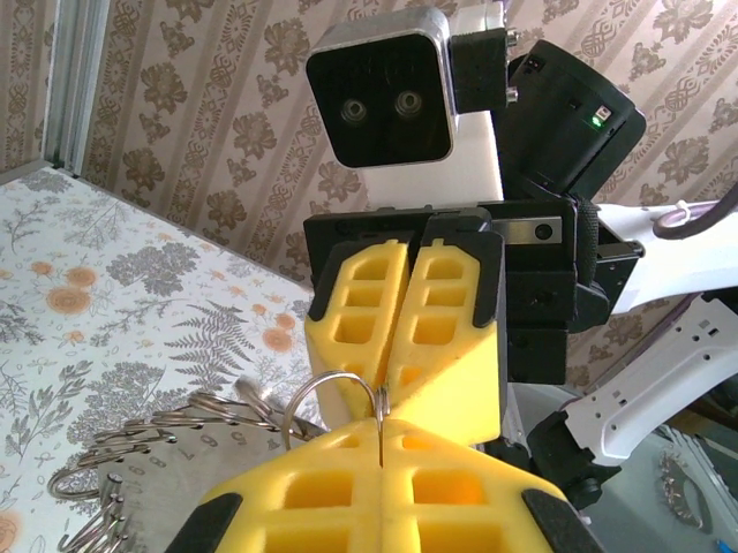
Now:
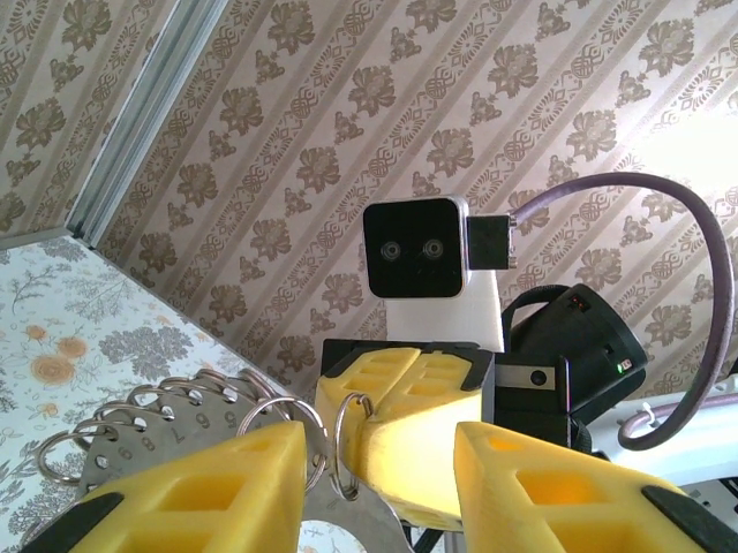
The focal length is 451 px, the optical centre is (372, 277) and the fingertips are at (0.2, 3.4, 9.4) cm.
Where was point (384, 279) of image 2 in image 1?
[353, 147]
